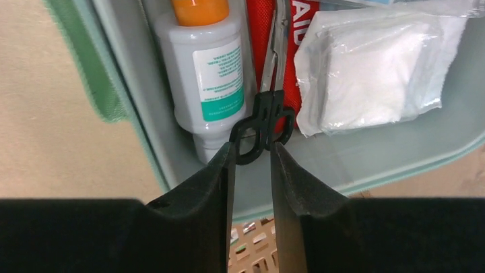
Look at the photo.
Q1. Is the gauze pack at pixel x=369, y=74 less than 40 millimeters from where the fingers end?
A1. No

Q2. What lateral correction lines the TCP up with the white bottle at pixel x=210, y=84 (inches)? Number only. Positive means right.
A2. -0.9

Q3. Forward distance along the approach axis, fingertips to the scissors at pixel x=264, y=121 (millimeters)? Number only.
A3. 36

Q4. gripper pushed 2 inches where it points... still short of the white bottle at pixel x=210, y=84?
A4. No

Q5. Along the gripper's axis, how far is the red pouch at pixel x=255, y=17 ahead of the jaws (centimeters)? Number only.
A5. 7.0

